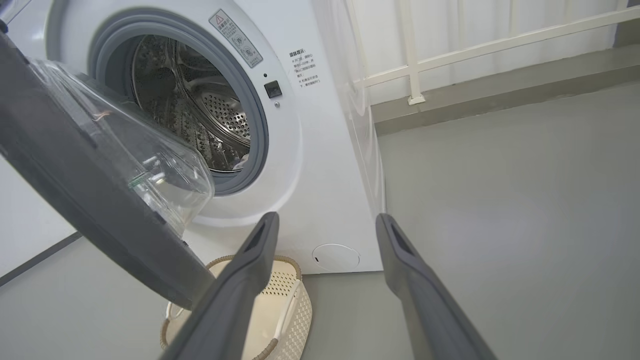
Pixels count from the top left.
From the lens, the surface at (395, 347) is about 42.5 cm away.
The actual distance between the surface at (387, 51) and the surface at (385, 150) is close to 41.6 cm.
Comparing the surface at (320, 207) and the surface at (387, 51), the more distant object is the surface at (387, 51).
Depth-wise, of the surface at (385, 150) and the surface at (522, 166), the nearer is the surface at (522, 166).
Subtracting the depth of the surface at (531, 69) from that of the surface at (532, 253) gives -51.4 cm.
